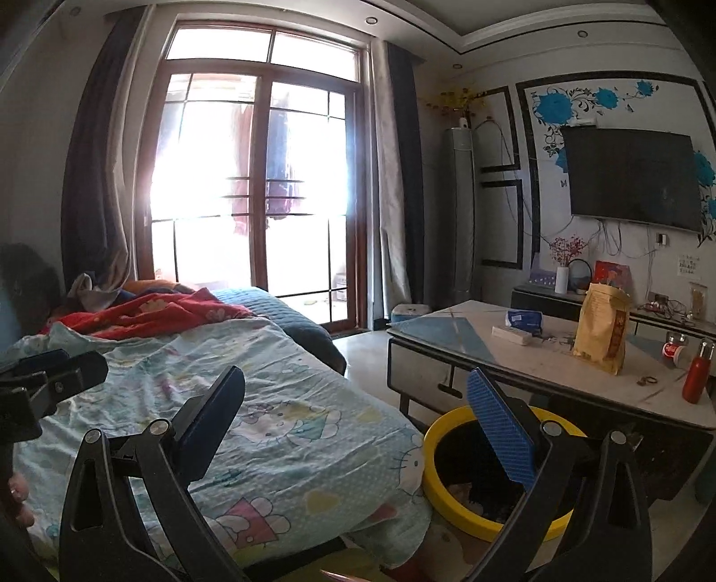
The distance of the surface at x=338, y=197 from the surface at x=366, y=423 is about 2.1 m.
The surface at x=406, y=406 sits 1.1 m from the camera.
Along the camera's viewing axis, the blue tissue pack at x=524, y=319 is 0.9 m out.
When the surface at x=338, y=197 and the red blanket at x=148, y=314 are compared by distance to the camera, the closer is the red blanket at x=148, y=314.
Of the coffee table at x=560, y=381 and the surface at x=284, y=165, the camera is closer to the coffee table at x=560, y=381.
Depth-wise, of the surface at x=352, y=238 and the surface at x=366, y=423, the nearer is the surface at x=366, y=423.
The range from the camera to the surface at x=329, y=246 is 2.2 m.
